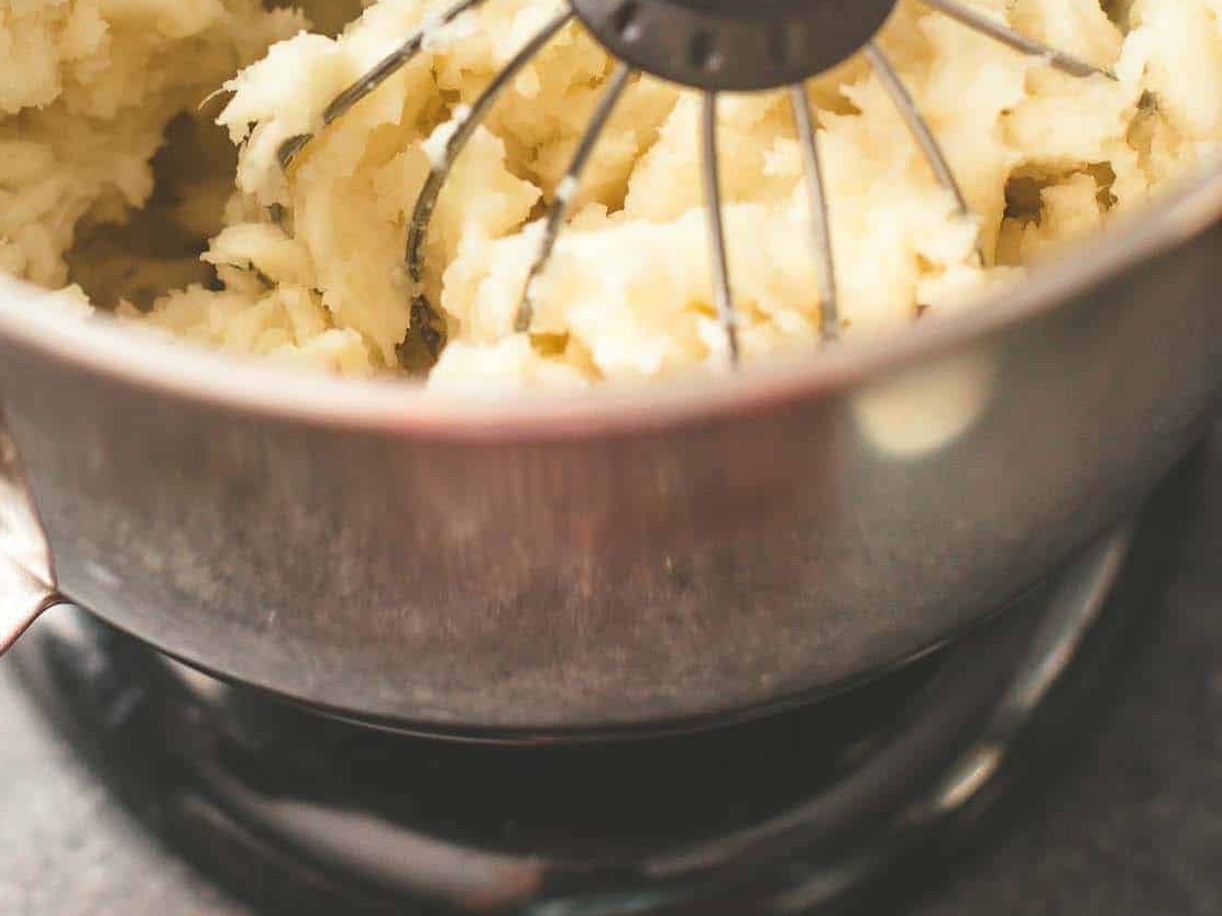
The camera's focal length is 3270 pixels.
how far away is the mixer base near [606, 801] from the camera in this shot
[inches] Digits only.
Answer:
21.1
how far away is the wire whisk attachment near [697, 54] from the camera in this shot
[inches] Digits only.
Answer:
17.1
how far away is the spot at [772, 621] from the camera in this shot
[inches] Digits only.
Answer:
17.3
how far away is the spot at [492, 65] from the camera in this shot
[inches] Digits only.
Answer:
20.3
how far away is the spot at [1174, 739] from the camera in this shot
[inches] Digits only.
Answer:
22.4
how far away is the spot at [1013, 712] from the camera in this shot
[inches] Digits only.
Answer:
21.7
